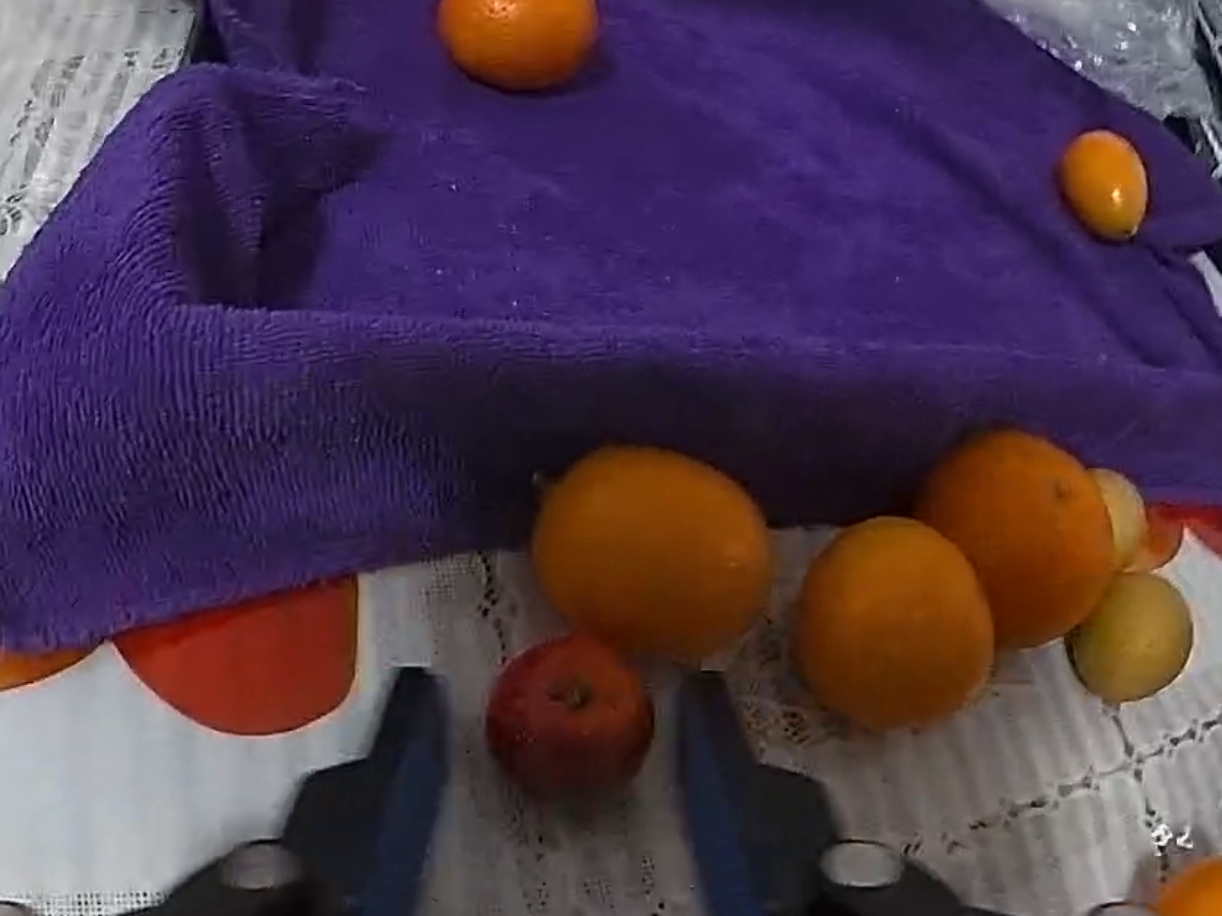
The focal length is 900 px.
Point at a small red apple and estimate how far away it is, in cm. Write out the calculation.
Location: (570, 714)
Edges: (529, 794), (611, 647)
Size in the image = sqrt((611 - 529)^2 + (794 - 647)^2) = 168 px
Real size: about 2.3 cm
Distance from the camera = focal length * real size / size in the image = 900 * 2.3 / 168 = 12.3 cm
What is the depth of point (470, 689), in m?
0.132
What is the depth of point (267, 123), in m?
0.157
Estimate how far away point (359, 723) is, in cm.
12.4
